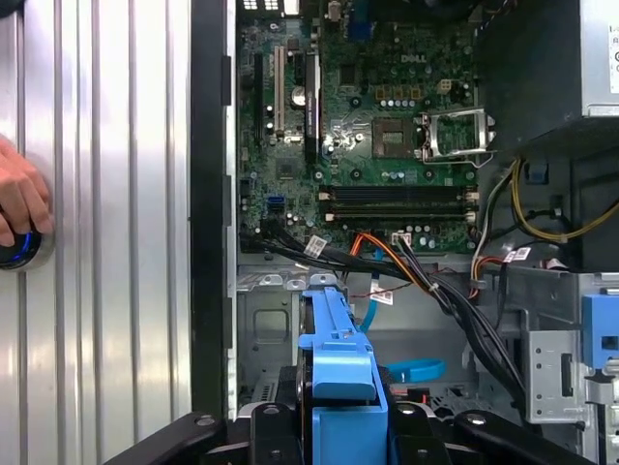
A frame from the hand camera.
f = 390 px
Where along the depth axis is the point at (601, 180), counting from the camera?
[a] 9.3 in [b] 23.8 in [c] 14.9 in [d] 38.1 in
c
How far is it from the point at (117, 191) over to the point at (290, 53)?
[a] 13.0 in [b] 6.6 in [c] 9.3 in
c
the depth at the point at (221, 209)?
[a] 9.4 in [b] 17.6 in [c] 33.0 in [d] 5.0 in
a
Depth-wise, which is further back, the point at (269, 219) or the point at (117, 191)?
[a] the point at (117, 191) [b] the point at (269, 219)
a
